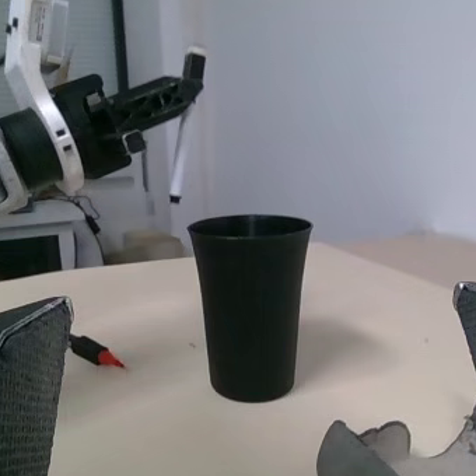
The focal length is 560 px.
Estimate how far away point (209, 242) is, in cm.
34.1
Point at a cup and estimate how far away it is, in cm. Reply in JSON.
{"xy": [251, 353], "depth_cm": 36.1}
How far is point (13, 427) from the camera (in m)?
0.072
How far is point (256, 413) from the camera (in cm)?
35.9
